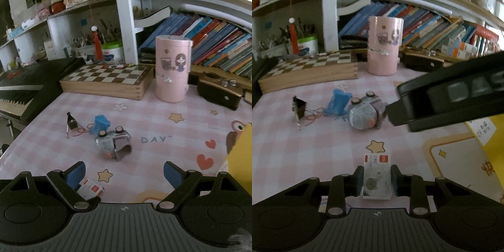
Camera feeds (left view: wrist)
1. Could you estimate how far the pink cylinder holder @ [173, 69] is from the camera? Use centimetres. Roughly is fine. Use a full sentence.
Relative to the camera, the pink cylinder holder @ [173, 69] sits at a depth of 30cm.
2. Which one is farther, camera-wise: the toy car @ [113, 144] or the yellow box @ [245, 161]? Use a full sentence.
Of the pair the toy car @ [113, 144] and the yellow box @ [245, 161], the one farther out is the toy car.
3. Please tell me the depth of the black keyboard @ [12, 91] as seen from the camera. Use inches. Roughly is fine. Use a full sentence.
The camera is separated from the black keyboard @ [12, 91] by 22in.
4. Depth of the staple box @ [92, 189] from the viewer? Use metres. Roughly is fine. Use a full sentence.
The camera sees the staple box @ [92, 189] at a depth of 0.20m.
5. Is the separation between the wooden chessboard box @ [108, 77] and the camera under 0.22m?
Nope.
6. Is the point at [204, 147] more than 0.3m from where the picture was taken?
Nope.
